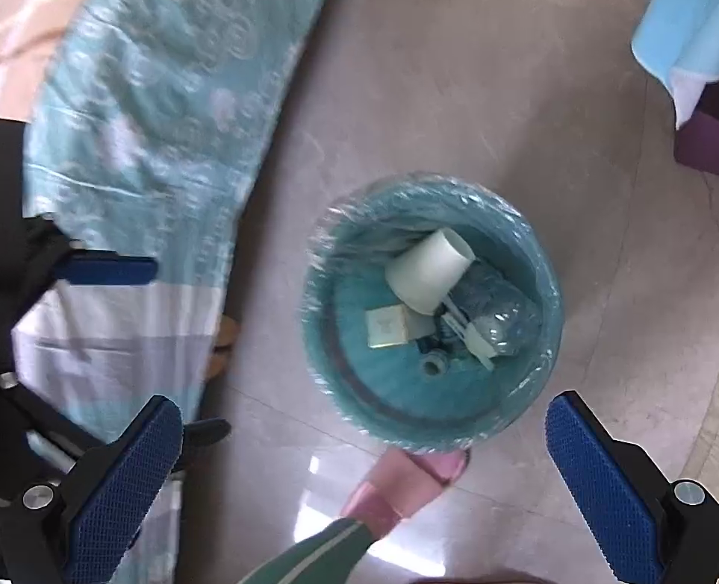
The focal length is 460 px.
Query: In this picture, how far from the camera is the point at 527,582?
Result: 589 mm
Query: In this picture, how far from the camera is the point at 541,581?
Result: 584 mm
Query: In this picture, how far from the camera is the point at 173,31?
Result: 440 mm
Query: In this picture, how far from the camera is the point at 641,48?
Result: 361 mm
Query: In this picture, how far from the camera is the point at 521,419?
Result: 611 mm
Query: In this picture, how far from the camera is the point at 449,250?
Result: 497 mm
